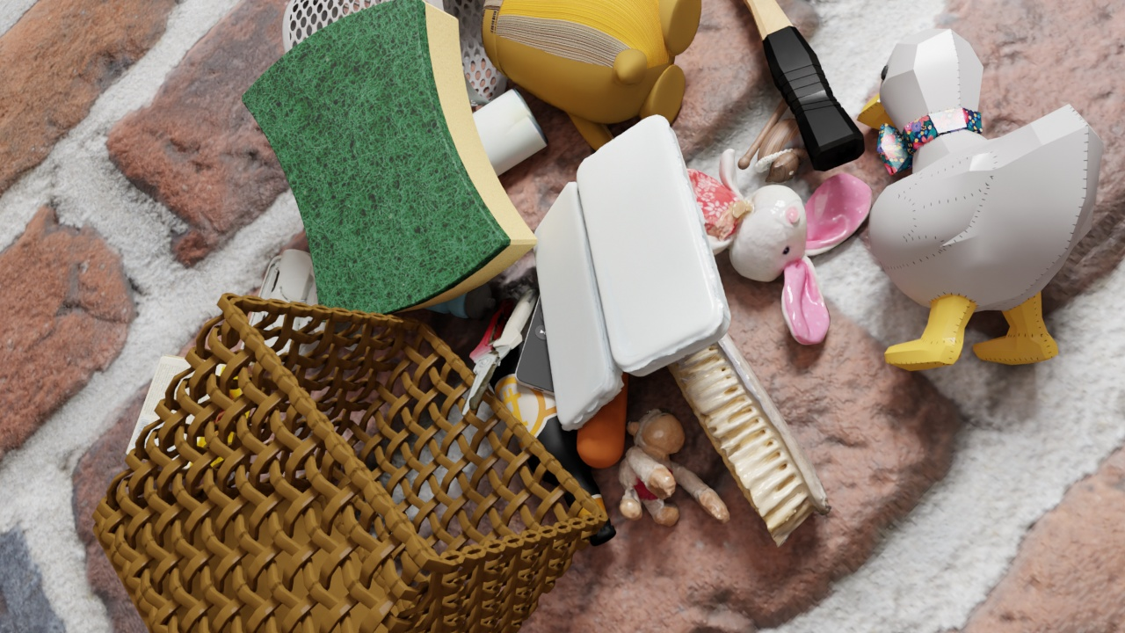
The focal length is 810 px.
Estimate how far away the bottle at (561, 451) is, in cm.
68.8
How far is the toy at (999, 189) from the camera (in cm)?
59.7
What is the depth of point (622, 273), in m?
0.605
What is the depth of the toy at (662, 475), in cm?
65.8
